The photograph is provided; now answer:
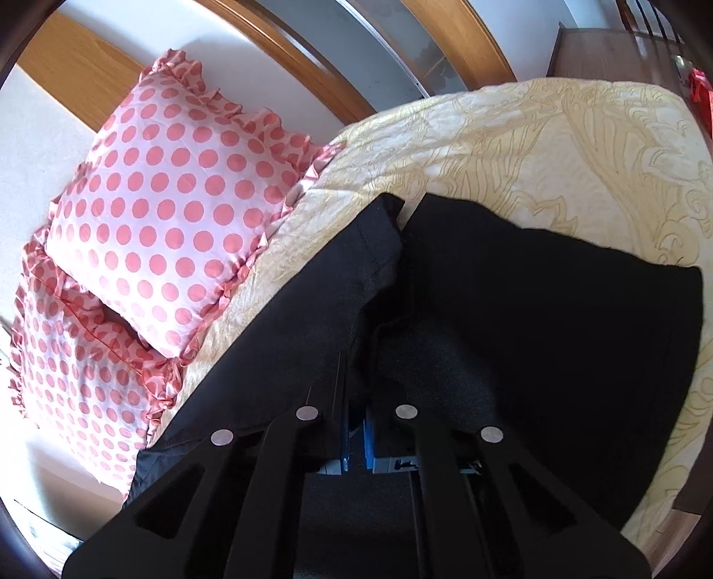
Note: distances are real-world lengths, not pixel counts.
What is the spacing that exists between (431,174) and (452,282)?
0.100m

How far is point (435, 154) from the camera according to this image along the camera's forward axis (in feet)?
0.635

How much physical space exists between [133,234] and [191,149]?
0.461 ft

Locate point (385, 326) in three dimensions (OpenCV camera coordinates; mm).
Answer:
(15, 18, 137)

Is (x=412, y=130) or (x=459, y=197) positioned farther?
(x=412, y=130)

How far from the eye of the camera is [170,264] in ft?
1.009

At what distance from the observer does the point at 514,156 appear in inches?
5.47

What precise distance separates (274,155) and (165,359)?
39.6 cm

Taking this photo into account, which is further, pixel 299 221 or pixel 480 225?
pixel 299 221

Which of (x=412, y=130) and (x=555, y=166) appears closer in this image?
(x=555, y=166)

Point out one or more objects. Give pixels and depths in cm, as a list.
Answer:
- bed (557, 147): 11.8 cm

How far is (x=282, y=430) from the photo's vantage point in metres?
0.068

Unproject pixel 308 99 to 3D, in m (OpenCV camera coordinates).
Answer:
(-0.104, -0.415, 0.490)

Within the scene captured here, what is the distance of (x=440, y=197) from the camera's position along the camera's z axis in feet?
0.501

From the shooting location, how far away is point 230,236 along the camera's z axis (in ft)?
1.094

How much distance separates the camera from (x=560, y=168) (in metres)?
0.112

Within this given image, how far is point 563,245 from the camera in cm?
9.6

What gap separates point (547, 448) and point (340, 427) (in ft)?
0.245
